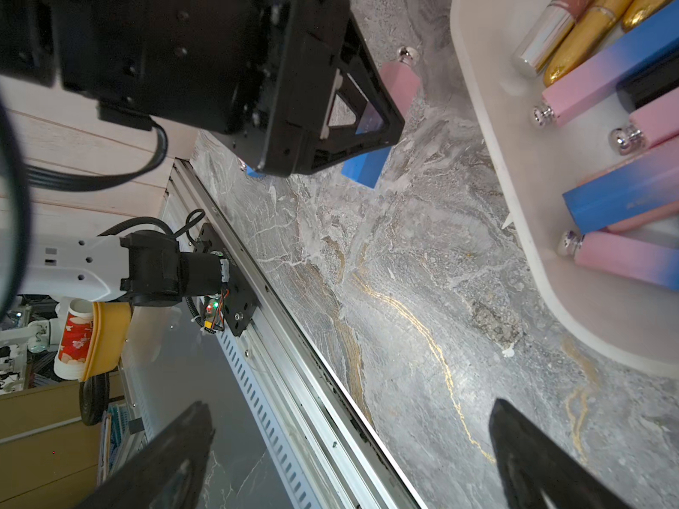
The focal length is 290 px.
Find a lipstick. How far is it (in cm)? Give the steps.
Location: (555, 22)
Opposite edges: (535, 22), (561, 41)
Size in pixels = √((561 - 535)² + (41 - 22)²) = 32 px
Actual size ≈ 2.2 cm
Distance from the camera = focal length × actual size / size in pixels = 290 × 2.2 / 32 = 19.9 cm
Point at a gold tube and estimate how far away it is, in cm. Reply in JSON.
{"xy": [598, 20], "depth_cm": 17.8}
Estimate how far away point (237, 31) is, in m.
0.101
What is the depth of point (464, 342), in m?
0.233
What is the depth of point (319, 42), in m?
0.099
